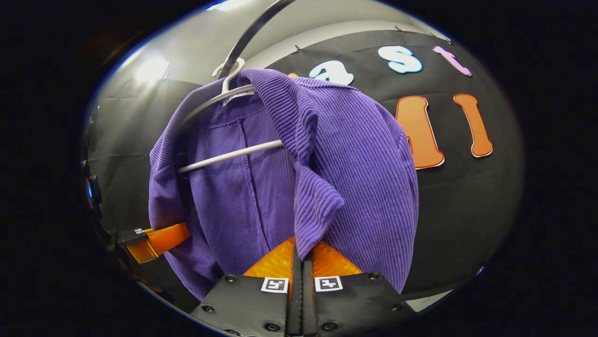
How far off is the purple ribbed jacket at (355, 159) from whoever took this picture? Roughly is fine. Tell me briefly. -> Its depth is about 13 cm.
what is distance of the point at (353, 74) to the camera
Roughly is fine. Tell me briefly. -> I'd say 55 cm.
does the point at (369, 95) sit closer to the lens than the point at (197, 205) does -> no
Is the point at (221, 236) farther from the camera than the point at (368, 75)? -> no
